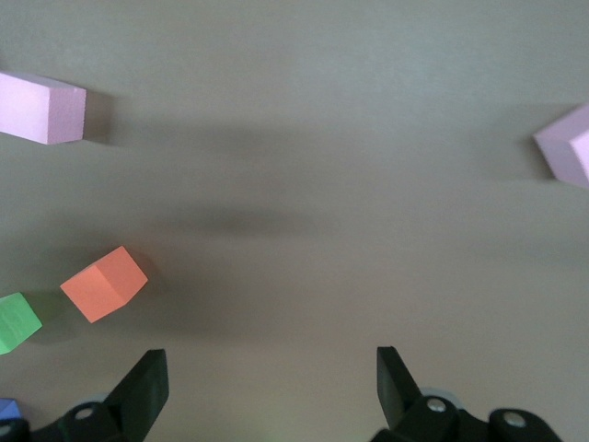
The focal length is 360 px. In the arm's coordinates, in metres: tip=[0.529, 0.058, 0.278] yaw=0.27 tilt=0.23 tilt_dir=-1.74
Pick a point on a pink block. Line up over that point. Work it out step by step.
Pink block: pixel (563, 142)
Spot straight below the gripper: (307, 198)
Offset right in the picture ≈ 0.254 m
Offset up in the picture ≈ 0.073 m
Picture right, in the arm's axes = (cos(yaw), sin(yaw)) = (cos(0.27), sin(0.27)) = (0.964, 0.267)
Picture up, in the arm's axes = (-sin(yaw), cos(yaw)) = (-0.267, 0.964)
Move = offset right · picture right + offset up · picture up = 0.254 · (0.964, 0.267) + 0.073 · (-0.267, 0.964) = (0.225, 0.138) m
New position = tip + move = (0.529, 0.058) + (0.225, 0.138) = (0.754, 0.196) m
Length of the move = √(0.225² + 0.138²) = 0.264 m
Lined up to begin with (within 0.02 m)? 0.264 ≥ 0.02, so no
